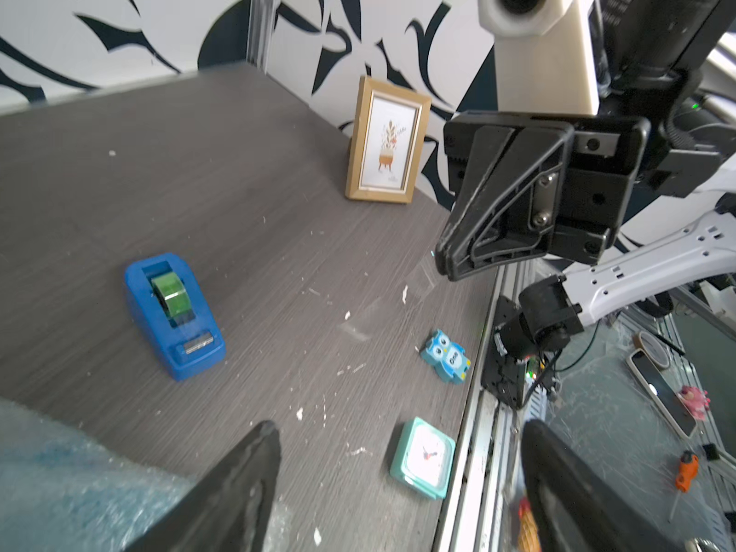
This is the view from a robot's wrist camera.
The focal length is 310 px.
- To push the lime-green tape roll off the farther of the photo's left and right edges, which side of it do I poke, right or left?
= left
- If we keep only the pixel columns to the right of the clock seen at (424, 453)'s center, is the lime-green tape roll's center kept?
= no
